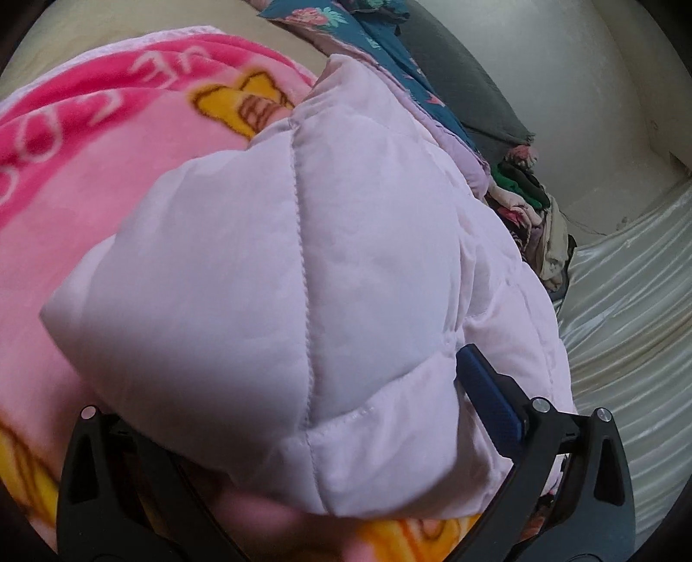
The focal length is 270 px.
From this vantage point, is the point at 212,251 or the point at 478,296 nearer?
the point at 212,251

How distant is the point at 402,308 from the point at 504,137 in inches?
80.50

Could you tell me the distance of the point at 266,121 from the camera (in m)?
0.21

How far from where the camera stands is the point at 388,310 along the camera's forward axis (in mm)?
62

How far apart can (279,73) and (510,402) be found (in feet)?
1.28

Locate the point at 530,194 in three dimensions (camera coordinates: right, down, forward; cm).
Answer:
(121.3, -52.5, 137.6)

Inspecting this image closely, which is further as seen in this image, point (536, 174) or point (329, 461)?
point (536, 174)

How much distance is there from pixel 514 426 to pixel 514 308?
7.3 cm

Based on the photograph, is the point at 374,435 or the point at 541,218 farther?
the point at 541,218

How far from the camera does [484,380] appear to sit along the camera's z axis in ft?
0.25

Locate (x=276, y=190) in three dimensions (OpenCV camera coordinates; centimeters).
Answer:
(-1.6, -2.0, 6.0)

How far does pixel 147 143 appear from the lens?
0.383 feet

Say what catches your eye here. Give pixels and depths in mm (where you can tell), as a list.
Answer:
- pale pink quilted jacket (328, 268): 57 mm
- curtain (639, 294)
- pink bear-print blanket (100, 143)
- teal floral duvet (389, 56): 797 mm

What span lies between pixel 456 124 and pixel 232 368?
4.227 ft

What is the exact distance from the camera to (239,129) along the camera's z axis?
0.601 feet

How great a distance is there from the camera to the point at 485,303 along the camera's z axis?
0.350ft

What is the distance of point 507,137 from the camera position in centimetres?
145.6

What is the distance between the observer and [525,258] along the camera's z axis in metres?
1.49
